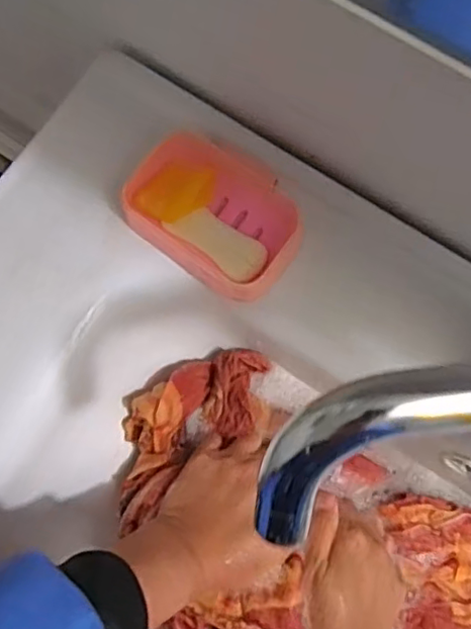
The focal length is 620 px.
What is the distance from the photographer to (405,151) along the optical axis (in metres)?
0.450

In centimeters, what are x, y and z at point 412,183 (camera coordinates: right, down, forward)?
(13.2, -9.8, 45.1)

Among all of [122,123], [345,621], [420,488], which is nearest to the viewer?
[345,621]

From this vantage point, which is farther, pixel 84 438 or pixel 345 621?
pixel 84 438

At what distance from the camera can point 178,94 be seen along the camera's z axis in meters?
0.473

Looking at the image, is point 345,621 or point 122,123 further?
point 122,123

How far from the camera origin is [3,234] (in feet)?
1.471

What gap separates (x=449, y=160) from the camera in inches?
17.36

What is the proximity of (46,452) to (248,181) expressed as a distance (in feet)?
0.811

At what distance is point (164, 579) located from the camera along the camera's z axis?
1.256 ft

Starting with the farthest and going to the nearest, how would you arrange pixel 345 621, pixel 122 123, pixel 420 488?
1. pixel 420 488
2. pixel 122 123
3. pixel 345 621

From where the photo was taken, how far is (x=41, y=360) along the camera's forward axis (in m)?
0.449

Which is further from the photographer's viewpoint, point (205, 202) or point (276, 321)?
point (276, 321)

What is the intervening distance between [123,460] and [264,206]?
0.235 meters

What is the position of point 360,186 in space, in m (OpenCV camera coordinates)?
(0.096, -0.098, 0.466)

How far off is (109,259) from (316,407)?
27.2 cm

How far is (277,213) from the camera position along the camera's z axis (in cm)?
44.6

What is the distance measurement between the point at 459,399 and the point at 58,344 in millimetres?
310

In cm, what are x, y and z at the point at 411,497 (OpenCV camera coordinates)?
(13.7, 14.1, 48.8)

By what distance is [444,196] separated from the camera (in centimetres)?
44.3

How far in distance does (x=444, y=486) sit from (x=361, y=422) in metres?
0.330

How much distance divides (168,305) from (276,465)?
26.1 cm

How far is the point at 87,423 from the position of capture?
18.80 inches
